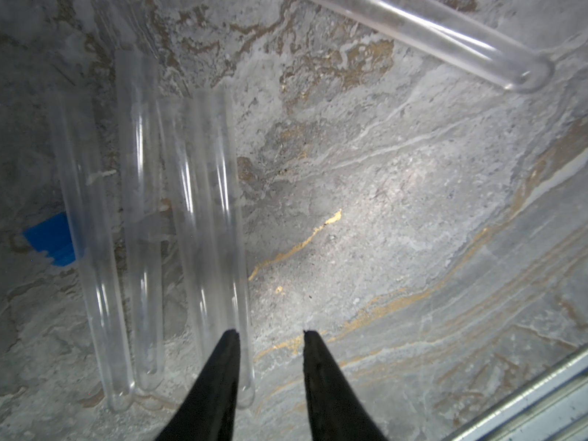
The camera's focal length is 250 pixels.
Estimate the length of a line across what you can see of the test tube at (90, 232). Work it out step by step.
True size ≈ 16.4 cm
Opposite edges: (64, 84), (123, 409)
Apparent size = √((123 − 64)² + (409 − 84)²) = 330 px
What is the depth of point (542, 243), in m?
0.126
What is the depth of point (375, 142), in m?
0.112
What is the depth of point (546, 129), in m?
0.113
